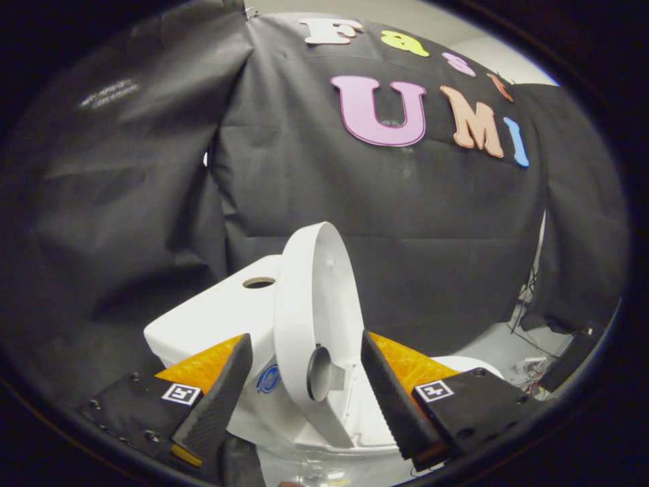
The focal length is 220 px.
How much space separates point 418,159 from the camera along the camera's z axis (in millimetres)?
592

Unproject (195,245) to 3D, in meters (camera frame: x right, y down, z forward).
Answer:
(-0.292, 0.002, 0.442)

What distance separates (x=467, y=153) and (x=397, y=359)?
2.665 feet

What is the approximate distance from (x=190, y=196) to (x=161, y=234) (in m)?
0.135

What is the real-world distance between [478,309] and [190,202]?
1107 mm

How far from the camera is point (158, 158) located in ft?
0.969

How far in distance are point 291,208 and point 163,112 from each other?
1.420 feet

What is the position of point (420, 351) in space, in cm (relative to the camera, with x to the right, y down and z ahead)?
(40.9, 50.8, 76.1)

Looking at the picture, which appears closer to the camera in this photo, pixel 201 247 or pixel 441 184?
pixel 201 247

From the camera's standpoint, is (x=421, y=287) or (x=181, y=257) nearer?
(x=181, y=257)

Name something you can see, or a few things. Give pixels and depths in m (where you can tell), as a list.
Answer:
- pale floor [495, 345]
- white toilet [224, 325]
- toilet lid [316, 304]
- small blue round sticker [268, 379]: 0.153 m

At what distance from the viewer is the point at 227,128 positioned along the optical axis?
0.509m

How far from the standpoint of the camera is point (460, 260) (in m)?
0.678

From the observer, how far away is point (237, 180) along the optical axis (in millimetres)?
542

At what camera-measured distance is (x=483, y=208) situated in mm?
651

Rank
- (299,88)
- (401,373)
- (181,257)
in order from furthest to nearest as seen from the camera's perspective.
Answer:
(299,88) → (181,257) → (401,373)

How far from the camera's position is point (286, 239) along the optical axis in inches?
23.61

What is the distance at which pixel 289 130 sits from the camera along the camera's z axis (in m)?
0.546
